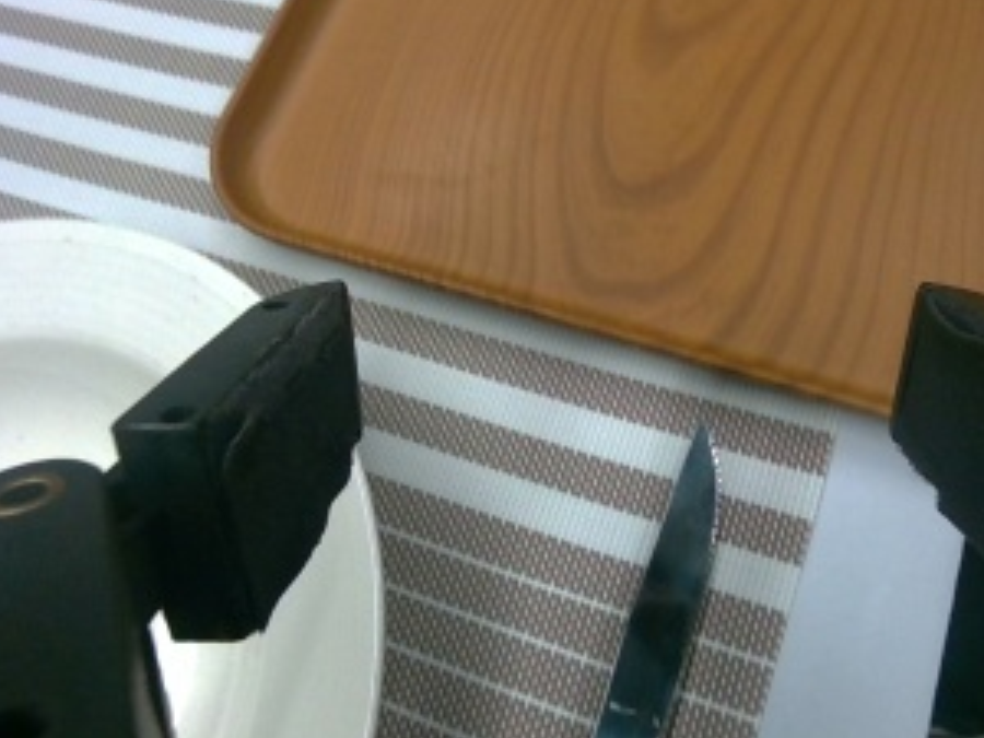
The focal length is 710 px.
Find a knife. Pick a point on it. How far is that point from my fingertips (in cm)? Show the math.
Where the fingertips would meet: pixel (641, 363), depth ≈ 11.2 cm
Knife: pixel (670, 598), depth ≈ 16.9 cm
Forward = object depth - fingertip depth = 16.9 - 11.2 = 5.7 cm
Right of the fingertips ≈ 1.2 cm
Down from the fingertips ≈ 5.7 cm
Straight-line distance = √(forward² + right² + down²) = √(5.7² + 1.2² + 5.7²) = 8.1 cm
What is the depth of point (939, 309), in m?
0.093
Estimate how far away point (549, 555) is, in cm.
17.8
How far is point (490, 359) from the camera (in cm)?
19.5
